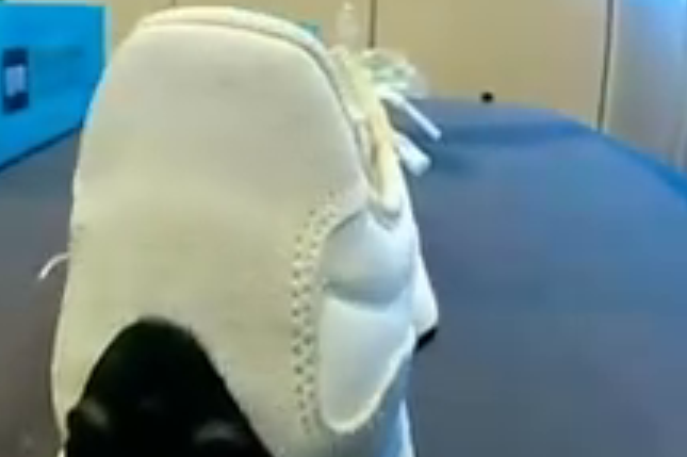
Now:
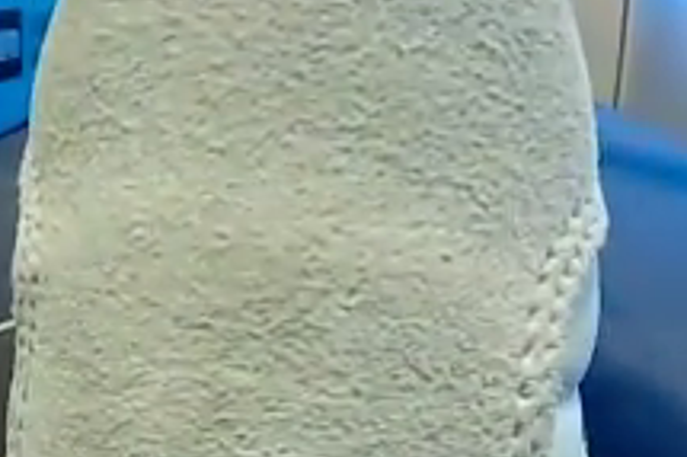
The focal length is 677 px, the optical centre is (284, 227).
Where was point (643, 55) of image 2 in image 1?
[627, 72]
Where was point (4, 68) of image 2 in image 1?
[13, 101]
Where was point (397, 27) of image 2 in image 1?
[260, 128]
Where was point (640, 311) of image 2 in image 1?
[563, 308]
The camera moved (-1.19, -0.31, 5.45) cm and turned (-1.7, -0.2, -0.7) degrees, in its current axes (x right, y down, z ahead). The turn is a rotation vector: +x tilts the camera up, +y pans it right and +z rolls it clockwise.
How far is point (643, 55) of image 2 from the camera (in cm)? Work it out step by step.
In image 1: (627, 72)
Lens distortion: too large to triangulate
Depth by eye ≈ 194.0 cm
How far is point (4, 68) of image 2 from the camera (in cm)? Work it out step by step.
In image 1: (13, 101)
Lens distortion: too large to triangulate
Depth by eye ≈ 48.7 cm
